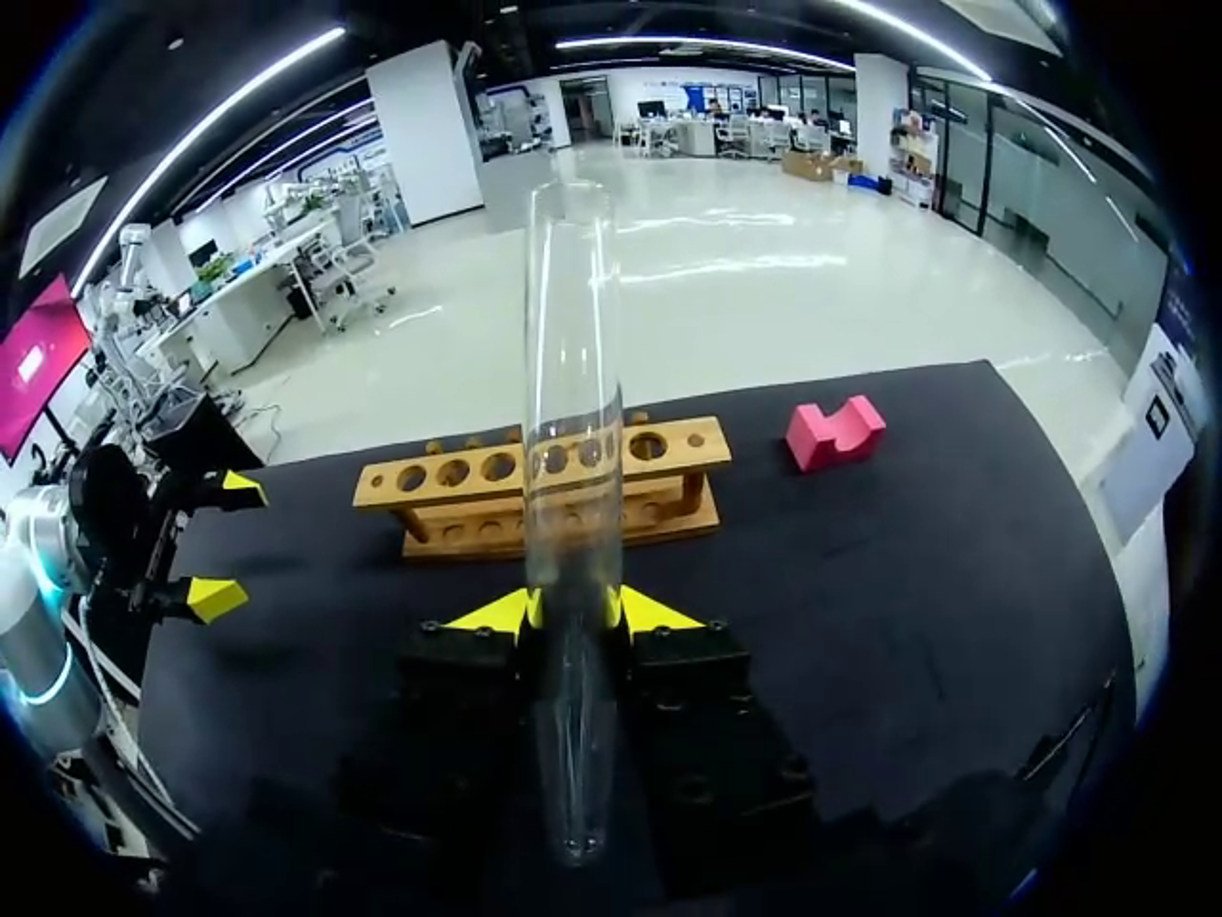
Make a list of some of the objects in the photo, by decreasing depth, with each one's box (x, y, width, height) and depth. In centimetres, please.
- white office chair: [642, 120, 36, 39], 464.3 cm
- white office chair: [716, 115, 34, 44], 459.5 cm
- white desk: [670, 118, 46, 39], 450.5 cm
- white office chair: [764, 120, 26, 40], 434.3 cm
- white office chair: [794, 124, 37, 29], 408.9 cm
- cardboard box: [783, 151, 49, 30], 391.0 cm
- white office chair: [311, 195, 84, 137], 232.1 cm
- wooden test tube rack: [353, 416, 378, 144], 30.0 cm
- pink foam block: [785, 395, 101, 77], 27.4 cm

